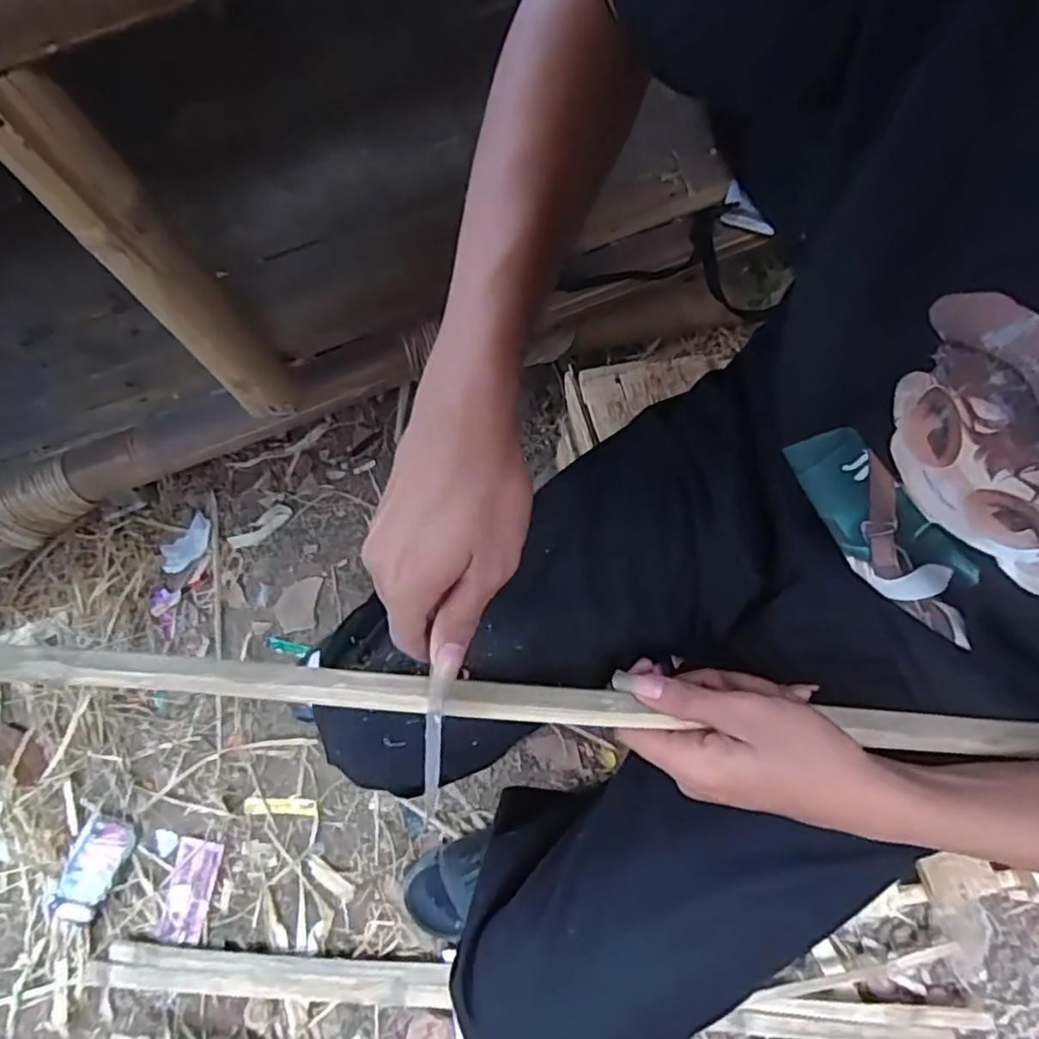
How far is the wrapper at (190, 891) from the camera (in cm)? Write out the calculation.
Edge pixels: (202, 839), (175, 944)
Real size ~ 13.6 cm
Size in pixels = sqrt((202 - 175)**2 + (944 - 839)**2) = 108 px
Focal length ~ 650 px
Depth = focal length * real size / size in pixels = 650 * 13.6 / 108 = 81.9 cm
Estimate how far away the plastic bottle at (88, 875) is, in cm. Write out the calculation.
Edge pixels: (118, 817), (62, 920)
Real size ~ 14.7 cm
Size in pixels = sqrt((118 - 62)**2 + (920 - 817)**2) = 117 px
Depth = focal length * real size / size in pixels = 650 * 14.7 / 117 = 81.7 cm
